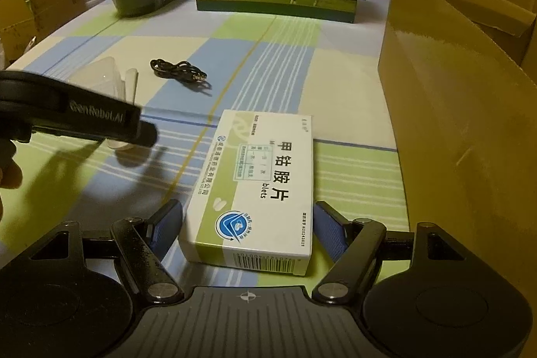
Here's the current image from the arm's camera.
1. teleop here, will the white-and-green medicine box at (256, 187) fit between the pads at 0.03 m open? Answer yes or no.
No.
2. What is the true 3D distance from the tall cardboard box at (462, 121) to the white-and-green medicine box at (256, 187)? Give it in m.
I'd say 0.111 m.
